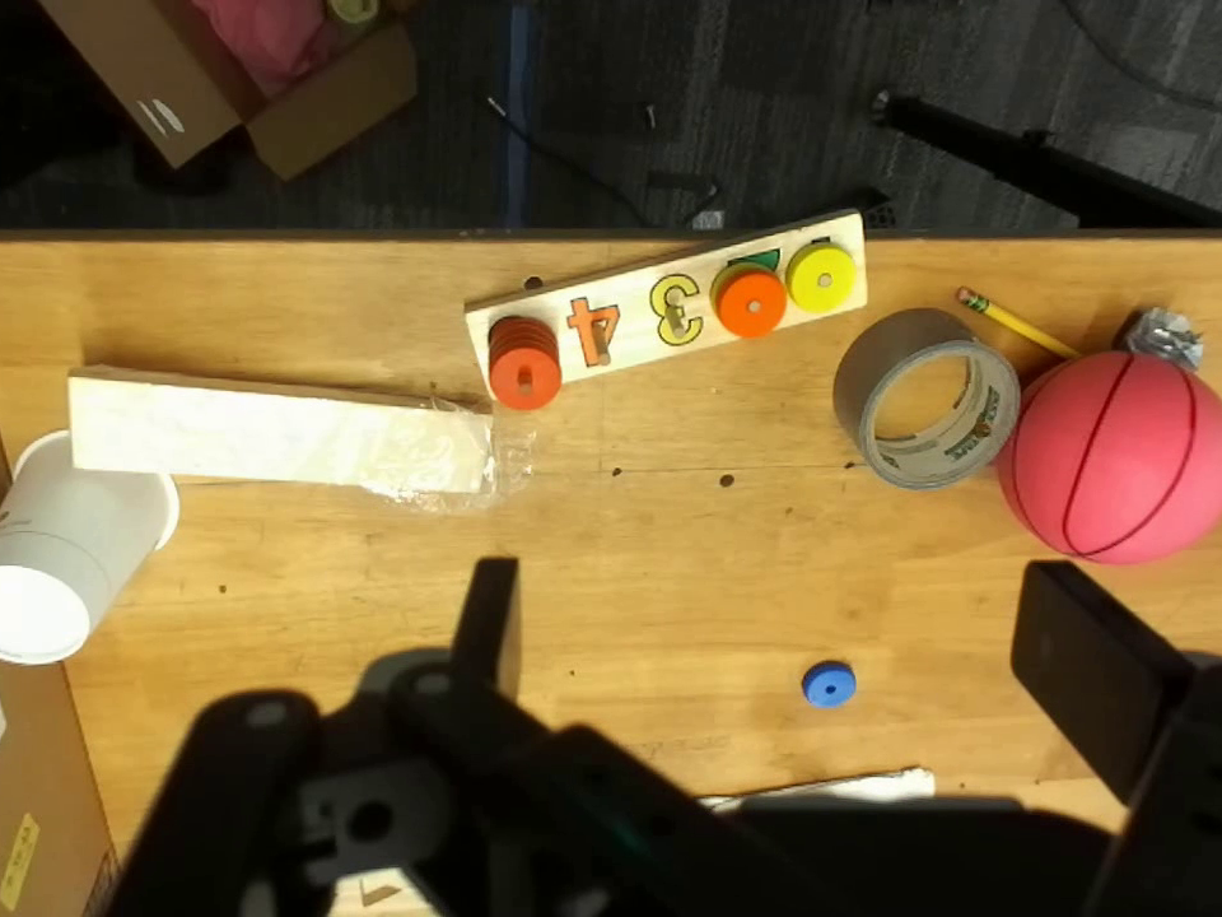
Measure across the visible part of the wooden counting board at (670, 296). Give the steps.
Real size ≈ 5.5 cm
Edges: (660, 259), (685, 353)
Size in the image = √((685 - 660)² + (353 - 259)²) = 97 px
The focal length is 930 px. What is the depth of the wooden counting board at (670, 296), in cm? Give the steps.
Depth = focal length · real size / size in the image = 930 · 5.5 / 97 = 52.7 cm
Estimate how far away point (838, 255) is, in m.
0.49
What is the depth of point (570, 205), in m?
1.42
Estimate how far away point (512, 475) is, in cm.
56.3
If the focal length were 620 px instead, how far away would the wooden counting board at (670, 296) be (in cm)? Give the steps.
Depth = focal length · real size / size in the image = 620 · 5.5 / 97 = 35.2 cm
